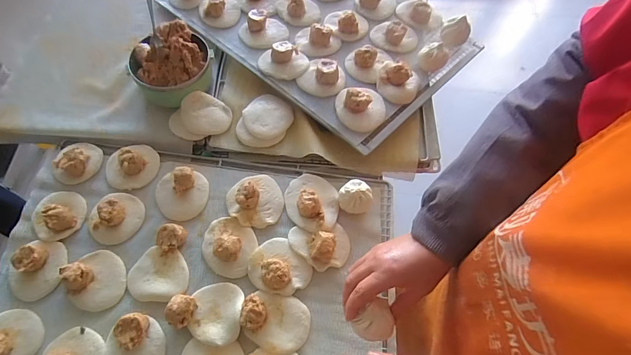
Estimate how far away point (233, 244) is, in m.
0.51
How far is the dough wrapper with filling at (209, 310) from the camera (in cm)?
48.5
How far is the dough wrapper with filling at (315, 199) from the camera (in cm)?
55.6
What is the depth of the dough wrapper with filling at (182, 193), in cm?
56.0
